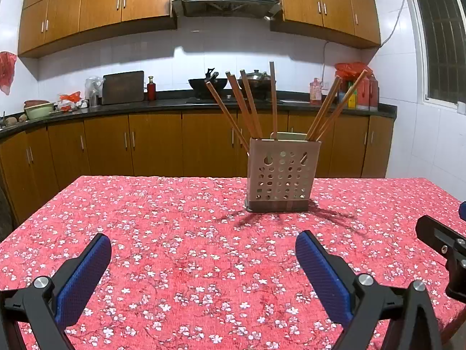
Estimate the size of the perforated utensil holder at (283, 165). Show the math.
Actual size ≈ 15.6 cm
Edges: (280, 212), (285, 132)
Apparent size = √((285 - 280)² + (212 - 132)²) = 80 px
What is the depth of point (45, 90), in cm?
189.4
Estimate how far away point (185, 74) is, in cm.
190.9
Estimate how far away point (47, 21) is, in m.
1.328
